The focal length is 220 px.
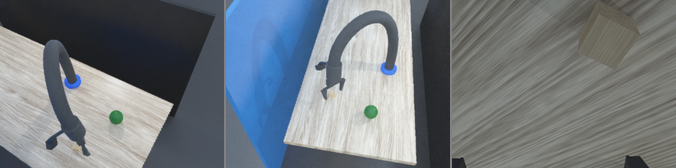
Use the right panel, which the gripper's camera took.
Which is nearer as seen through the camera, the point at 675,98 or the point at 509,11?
the point at 509,11

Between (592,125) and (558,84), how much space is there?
0.197 ft

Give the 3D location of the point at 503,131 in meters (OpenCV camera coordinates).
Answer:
(-0.067, 0.052, 0.242)

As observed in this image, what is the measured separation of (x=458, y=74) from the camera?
0.656ft

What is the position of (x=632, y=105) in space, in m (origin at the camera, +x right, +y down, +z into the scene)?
(0.062, 0.019, 0.200)

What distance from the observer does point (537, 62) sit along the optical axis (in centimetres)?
18.4

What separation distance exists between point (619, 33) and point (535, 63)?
3.07 inches

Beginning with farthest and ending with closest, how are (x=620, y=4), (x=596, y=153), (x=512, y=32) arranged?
1. (x=596, y=153)
2. (x=512, y=32)
3. (x=620, y=4)

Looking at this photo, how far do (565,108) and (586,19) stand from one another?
0.089 m

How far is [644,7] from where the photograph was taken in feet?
0.487

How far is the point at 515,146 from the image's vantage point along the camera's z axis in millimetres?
255

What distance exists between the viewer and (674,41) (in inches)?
6.32

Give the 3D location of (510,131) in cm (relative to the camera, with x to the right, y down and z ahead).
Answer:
(-5.9, 5.2, 24.0)

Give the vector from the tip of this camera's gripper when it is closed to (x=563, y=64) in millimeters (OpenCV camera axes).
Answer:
(10, -61, 59)

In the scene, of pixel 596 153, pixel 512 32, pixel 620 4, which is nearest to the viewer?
pixel 620 4

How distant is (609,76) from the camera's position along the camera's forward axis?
184 mm

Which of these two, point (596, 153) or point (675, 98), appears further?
point (596, 153)

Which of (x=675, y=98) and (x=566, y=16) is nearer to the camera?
(x=566, y=16)

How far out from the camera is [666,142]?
225 millimetres

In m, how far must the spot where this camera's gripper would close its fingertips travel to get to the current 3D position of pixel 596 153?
0.137

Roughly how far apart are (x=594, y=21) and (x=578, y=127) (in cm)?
12.4

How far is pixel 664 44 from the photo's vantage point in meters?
0.162

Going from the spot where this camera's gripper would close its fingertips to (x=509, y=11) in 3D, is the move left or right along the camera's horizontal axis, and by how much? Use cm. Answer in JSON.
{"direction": "left", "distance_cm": 3.0}

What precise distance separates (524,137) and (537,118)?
35 millimetres

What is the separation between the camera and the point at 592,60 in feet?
0.581

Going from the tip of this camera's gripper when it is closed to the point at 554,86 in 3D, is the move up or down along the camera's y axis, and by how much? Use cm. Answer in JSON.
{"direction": "up", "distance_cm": 4.3}

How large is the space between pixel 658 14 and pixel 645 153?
0.153 metres
